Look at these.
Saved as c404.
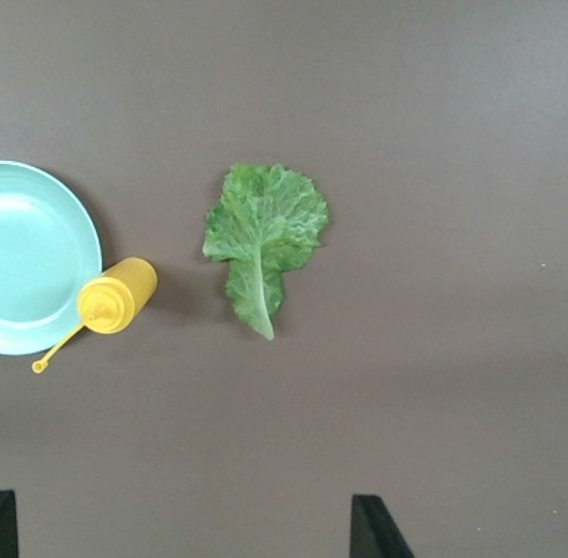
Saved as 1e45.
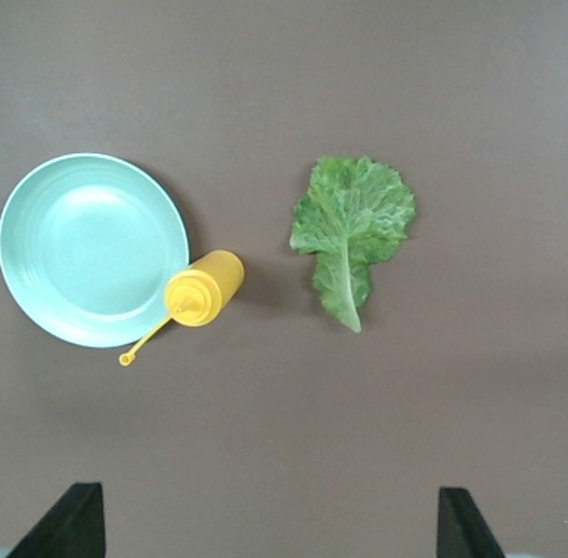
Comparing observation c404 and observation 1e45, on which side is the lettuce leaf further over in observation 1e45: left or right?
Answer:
right
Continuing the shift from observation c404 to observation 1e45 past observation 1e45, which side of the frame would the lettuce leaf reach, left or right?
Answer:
right
